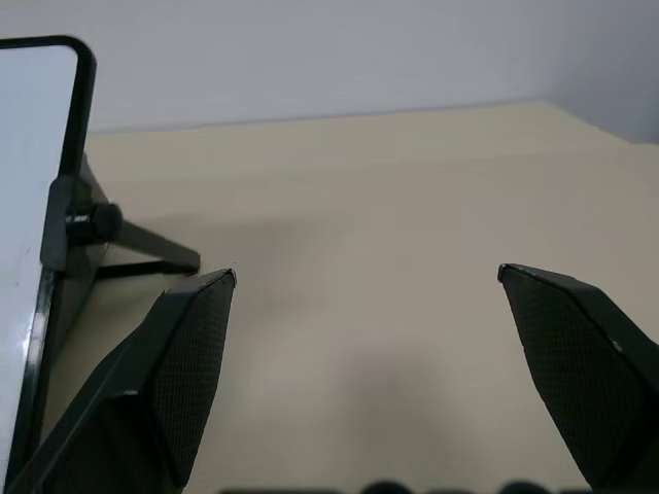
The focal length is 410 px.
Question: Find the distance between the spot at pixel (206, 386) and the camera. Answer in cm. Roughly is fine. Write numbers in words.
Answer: Eight centimetres.

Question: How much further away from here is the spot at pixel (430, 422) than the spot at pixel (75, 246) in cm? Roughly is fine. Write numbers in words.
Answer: Three centimetres.

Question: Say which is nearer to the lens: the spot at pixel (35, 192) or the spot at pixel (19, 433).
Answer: The spot at pixel (19, 433).

